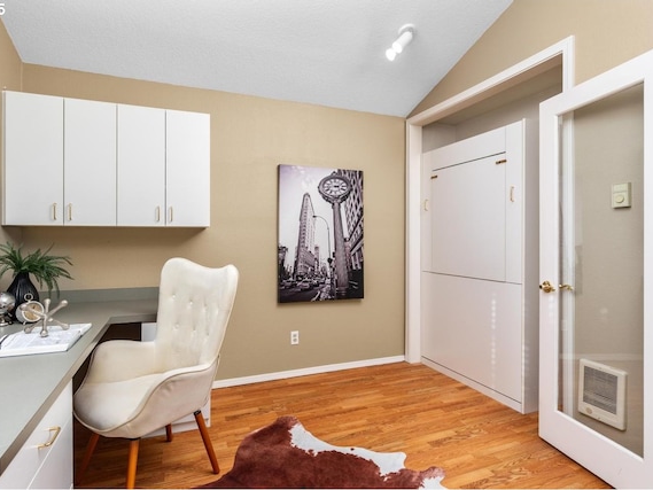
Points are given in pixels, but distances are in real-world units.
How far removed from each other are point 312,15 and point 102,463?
3.00 m

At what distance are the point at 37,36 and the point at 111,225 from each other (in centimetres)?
128

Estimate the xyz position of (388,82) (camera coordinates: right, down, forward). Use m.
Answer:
(0.53, -1.40, 3.20)

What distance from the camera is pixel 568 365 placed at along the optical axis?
7.01 feet

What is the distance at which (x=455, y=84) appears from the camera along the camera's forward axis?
3.08m

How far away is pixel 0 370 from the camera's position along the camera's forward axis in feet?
4.00

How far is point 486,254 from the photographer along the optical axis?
9.61 ft

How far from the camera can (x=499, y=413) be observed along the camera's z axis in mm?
2599

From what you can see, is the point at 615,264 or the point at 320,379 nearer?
the point at 615,264

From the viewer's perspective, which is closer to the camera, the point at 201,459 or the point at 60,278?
the point at 201,459

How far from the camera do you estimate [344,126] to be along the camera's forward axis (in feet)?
11.1

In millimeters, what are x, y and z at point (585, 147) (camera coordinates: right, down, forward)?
(1417, -533, 2055)

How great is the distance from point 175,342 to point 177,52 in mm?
1985

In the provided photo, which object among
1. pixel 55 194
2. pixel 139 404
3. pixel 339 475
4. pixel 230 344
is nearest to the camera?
pixel 139 404

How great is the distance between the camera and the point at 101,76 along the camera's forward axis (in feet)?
8.59

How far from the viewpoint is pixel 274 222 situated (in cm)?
314

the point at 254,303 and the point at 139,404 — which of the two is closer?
the point at 139,404

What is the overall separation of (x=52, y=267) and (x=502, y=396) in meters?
3.13

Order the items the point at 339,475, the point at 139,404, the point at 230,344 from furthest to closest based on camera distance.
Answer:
1. the point at 230,344
2. the point at 339,475
3. the point at 139,404

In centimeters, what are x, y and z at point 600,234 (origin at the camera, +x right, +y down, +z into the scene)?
(145, -5, 198)

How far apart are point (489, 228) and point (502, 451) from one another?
1.54 meters

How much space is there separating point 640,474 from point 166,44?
11.7 feet

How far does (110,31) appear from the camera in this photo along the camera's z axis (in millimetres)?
2365
